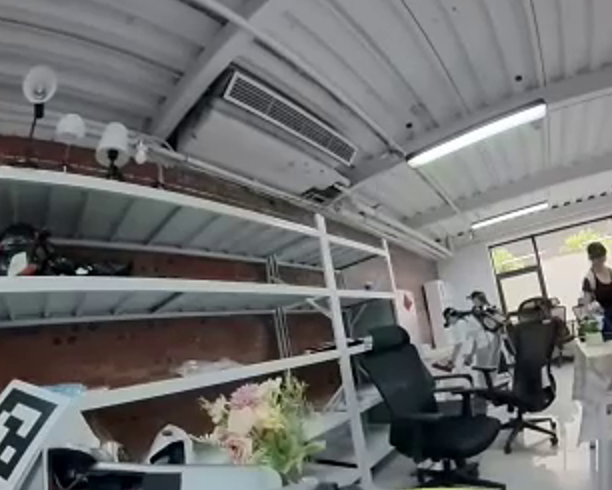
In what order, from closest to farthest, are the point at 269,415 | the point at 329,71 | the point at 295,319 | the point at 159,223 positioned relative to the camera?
the point at 269,415 → the point at 159,223 → the point at 329,71 → the point at 295,319

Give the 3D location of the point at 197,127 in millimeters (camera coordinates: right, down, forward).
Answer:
(-784, -880, 2230)

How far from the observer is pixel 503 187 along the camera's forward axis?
4.263m

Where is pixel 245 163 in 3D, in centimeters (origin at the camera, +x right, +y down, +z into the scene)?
(-52.2, -71.5, 270.0)

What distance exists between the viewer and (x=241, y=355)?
7.381 feet

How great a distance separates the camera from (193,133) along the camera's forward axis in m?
2.260

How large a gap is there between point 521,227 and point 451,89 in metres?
3.627

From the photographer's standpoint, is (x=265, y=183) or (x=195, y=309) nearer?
(x=195, y=309)

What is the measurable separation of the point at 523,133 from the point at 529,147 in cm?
40.1

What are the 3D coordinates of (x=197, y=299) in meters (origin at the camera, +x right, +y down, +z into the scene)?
(-0.607, 0.278, 1.634)

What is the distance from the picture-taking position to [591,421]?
975mm

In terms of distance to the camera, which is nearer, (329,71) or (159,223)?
(159,223)

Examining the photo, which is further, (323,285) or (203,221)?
(323,285)

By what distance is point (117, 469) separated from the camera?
118mm

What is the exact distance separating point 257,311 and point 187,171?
130.0 centimetres

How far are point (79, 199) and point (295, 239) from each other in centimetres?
146.3

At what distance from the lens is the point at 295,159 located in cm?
277.0

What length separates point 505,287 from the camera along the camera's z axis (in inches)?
195.47

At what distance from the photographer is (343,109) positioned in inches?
108.63

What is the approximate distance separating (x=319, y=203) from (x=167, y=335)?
2291 millimetres

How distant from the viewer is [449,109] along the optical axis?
9.154 ft

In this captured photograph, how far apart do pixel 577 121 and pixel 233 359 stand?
4259 millimetres

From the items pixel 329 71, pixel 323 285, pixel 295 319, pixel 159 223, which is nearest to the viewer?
pixel 159 223
